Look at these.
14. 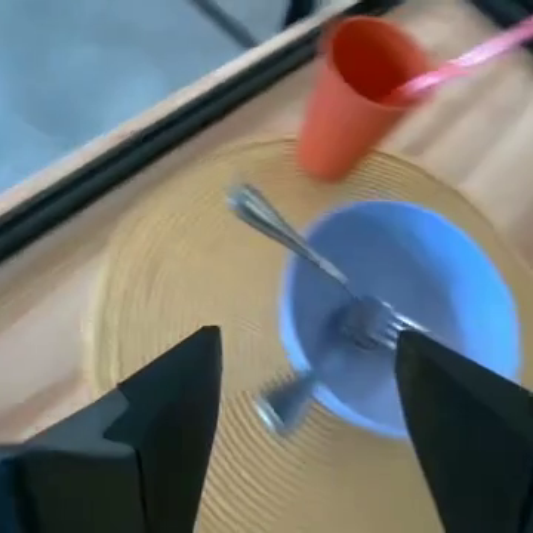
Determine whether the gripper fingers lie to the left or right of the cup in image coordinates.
Left.
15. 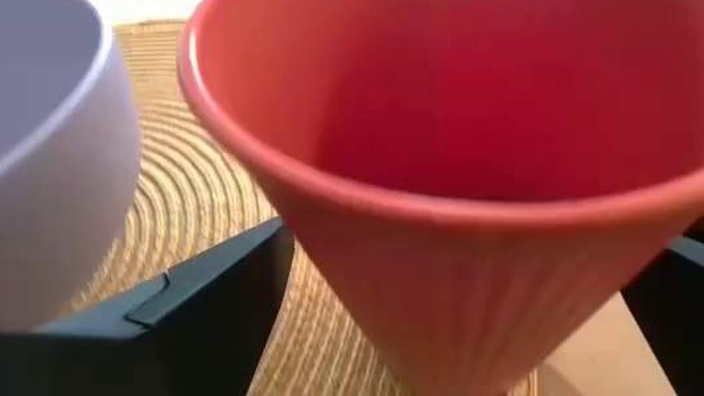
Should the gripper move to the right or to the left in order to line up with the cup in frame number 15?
Left.
